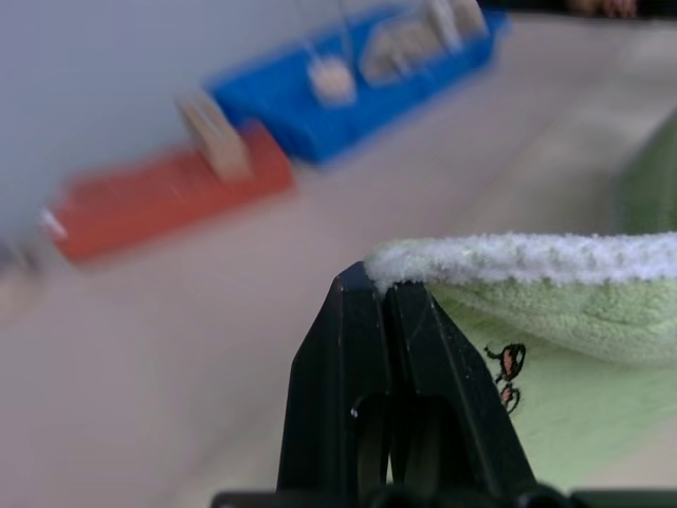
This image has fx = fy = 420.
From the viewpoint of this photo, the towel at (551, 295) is 8.2 cm away.
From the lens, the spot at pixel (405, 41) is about 57.7 cm away.
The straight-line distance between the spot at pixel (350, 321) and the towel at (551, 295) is 4.2 cm.
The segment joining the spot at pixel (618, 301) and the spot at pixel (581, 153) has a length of 37.6 cm.
